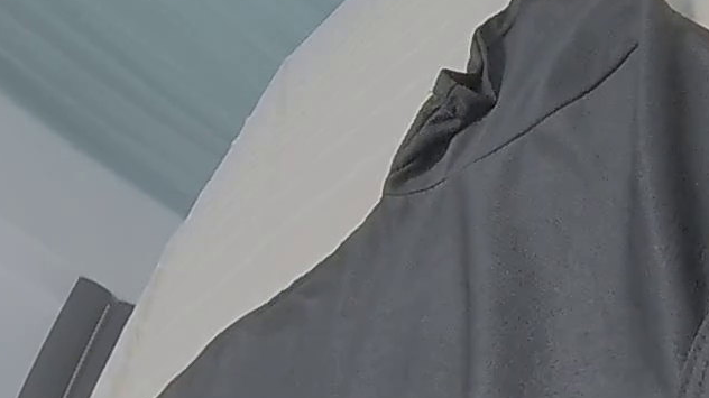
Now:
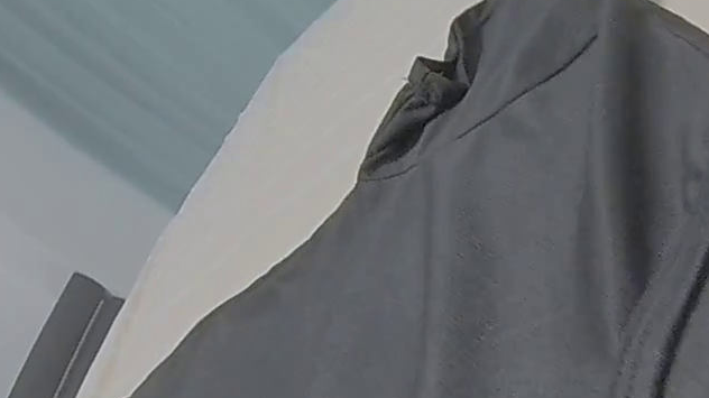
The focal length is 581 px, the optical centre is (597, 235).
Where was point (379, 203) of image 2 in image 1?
[408, 218]
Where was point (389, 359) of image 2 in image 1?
[431, 382]
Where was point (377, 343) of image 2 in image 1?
[416, 365]
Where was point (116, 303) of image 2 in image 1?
[124, 309]
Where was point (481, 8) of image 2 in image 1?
[502, 18]
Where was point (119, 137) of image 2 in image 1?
[124, 142]
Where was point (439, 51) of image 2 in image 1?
[461, 61]
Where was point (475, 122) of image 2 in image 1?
[507, 138]
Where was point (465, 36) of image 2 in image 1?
[487, 46]
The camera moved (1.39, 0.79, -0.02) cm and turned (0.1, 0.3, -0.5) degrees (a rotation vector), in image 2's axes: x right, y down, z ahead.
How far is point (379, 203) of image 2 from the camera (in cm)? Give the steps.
Same point in image 1: (408, 218)
Lens distortion: too large to triangulate
Depth by eye ≈ 28.4 cm
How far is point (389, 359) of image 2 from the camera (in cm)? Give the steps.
Same point in image 1: (431, 382)
Lens distortion: too large to triangulate
Depth by eye ≈ 20.0 cm
